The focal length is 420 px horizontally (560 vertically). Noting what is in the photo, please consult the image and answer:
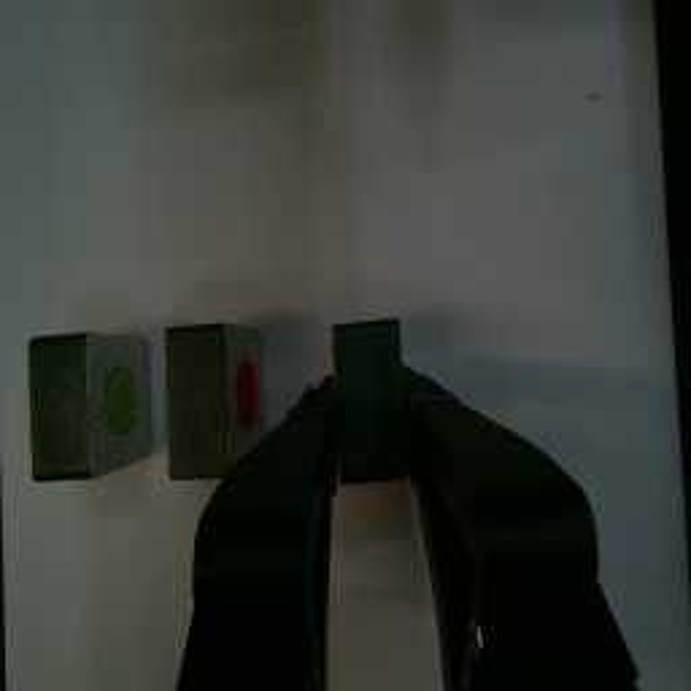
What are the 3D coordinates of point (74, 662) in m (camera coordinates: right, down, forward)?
(-0.109, 0.094, 0.166)

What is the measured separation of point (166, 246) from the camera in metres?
0.162

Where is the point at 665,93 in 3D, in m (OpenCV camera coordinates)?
(0.107, -0.064, 0.142)

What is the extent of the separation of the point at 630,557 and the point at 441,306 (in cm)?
9.2

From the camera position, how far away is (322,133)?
0.511 feet

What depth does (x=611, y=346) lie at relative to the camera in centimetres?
14.6

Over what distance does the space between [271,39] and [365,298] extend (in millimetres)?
82

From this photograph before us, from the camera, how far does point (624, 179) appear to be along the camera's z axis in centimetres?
14.6

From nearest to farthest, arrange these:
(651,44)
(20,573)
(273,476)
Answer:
(273,476) < (651,44) < (20,573)

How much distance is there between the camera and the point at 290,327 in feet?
0.514

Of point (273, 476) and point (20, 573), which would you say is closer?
point (273, 476)

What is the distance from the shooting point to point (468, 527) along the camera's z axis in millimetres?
79

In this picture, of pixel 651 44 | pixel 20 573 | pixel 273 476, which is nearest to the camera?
pixel 273 476

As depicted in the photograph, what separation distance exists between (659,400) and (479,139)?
0.092 m

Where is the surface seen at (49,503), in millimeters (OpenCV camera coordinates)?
(-120, 47, 168)

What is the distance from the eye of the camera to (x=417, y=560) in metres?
0.150

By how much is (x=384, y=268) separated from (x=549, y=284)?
58 mm

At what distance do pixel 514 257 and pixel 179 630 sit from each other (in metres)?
0.163

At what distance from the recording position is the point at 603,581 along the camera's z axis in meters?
0.145

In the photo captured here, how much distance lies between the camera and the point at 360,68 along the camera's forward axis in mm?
155

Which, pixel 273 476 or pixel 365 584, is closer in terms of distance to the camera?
pixel 273 476

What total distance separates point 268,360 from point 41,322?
0.310 ft

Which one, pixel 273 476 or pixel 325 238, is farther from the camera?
pixel 325 238
